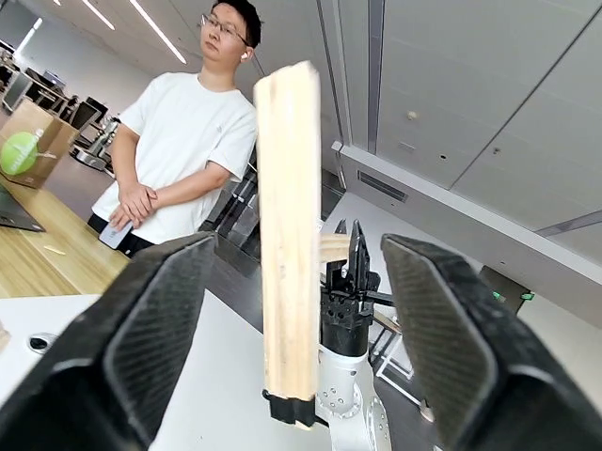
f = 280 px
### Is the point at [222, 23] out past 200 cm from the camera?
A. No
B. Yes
A.

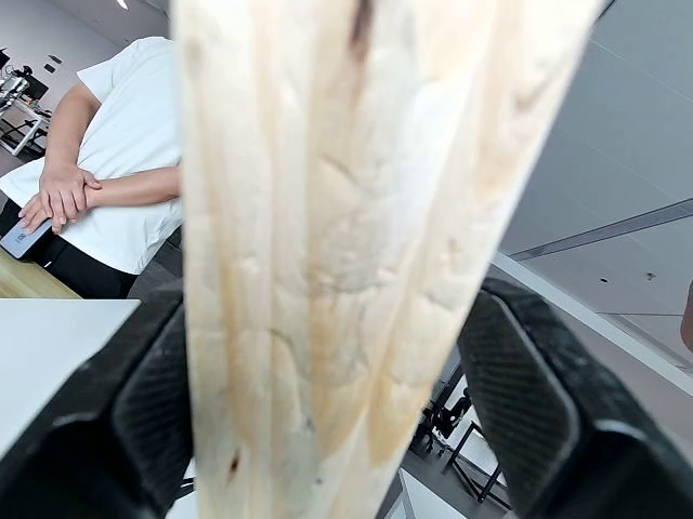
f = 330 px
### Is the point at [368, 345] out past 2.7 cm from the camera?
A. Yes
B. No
A.

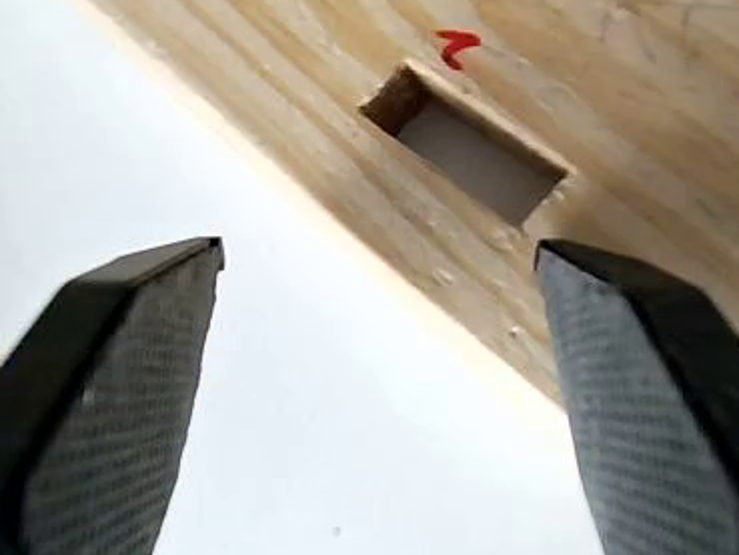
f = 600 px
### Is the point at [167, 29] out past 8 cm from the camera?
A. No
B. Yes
B.

